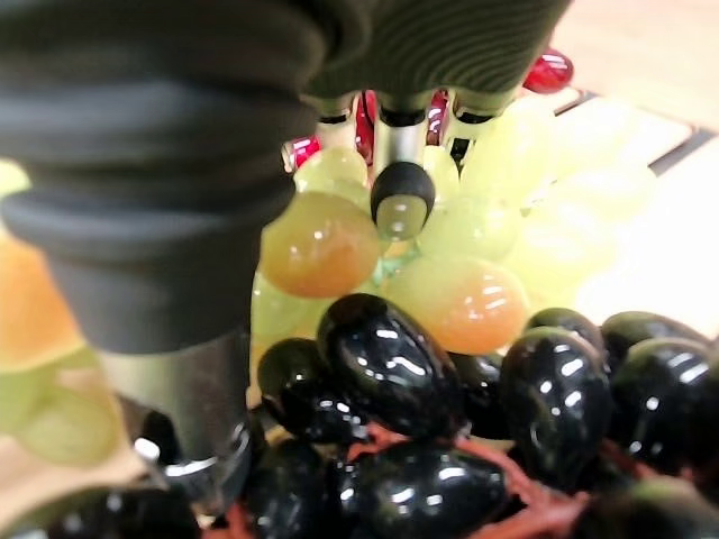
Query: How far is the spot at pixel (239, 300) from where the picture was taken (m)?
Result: 0.065m.
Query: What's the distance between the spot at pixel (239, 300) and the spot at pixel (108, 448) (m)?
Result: It comes to 0.103m.
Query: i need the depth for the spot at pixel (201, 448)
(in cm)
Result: Looks like 7.4cm.
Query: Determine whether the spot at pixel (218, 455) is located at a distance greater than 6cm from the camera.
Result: yes
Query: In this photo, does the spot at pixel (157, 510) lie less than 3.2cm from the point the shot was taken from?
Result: no
